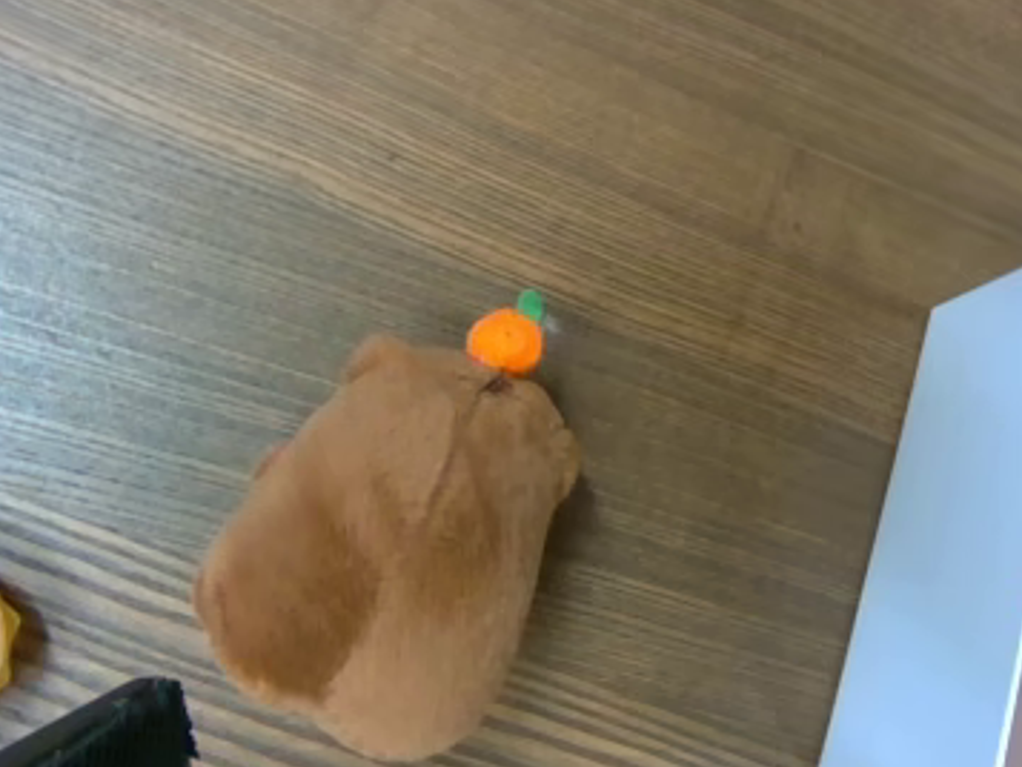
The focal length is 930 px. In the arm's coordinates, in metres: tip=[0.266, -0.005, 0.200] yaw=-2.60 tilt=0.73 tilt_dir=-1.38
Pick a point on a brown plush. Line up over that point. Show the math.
Brown plush: pixel (367, 576)
Spot straight below the gripper: (463, 651)
Offset right in the picture ≈ -0.025 m
Offset up in the picture ≈ 0.017 m
Picture right, in the arm's axes = (cos(yaw), sin(yaw)) = (cos(-2.60), sin(-2.60)) = (-0.857, -0.516)
Picture up, in the arm's axes = (-sin(yaw), cos(yaw)) = (0.516, -0.857)
Move = offset right * picture right + offset up * picture up = -0.025 * (-0.857, -0.516) + 0.017 * (0.516, -0.857) = (0.030, -0.002) m
Target = tip + move = (0.266, -0.005) + (0.030, -0.002) = (0.296, -0.007) m
Distance to move = sqrt(0.030^2 + (-0.002)^2) = 0.030 m
Lined up before the move (within 0.02 m)? 0.030 >= 0.02, so no
